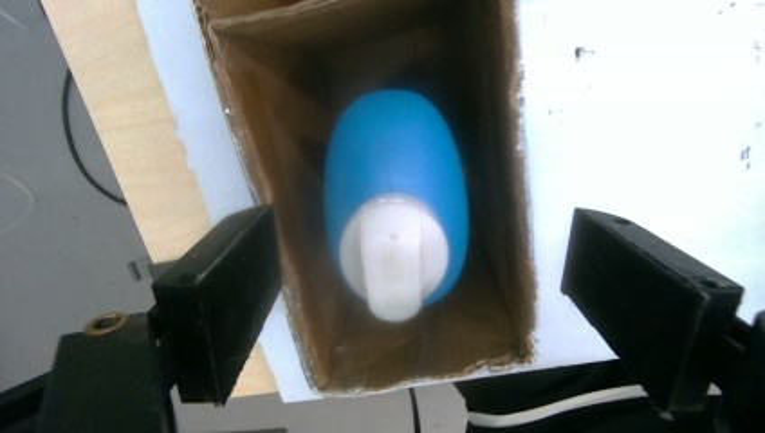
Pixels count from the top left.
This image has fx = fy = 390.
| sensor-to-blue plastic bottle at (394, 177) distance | 12.6 centimeters |
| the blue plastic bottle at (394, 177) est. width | 5.0 centimeters |
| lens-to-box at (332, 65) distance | 27.8 centimeters |
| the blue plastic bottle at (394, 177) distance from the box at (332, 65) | 18.3 centimeters |
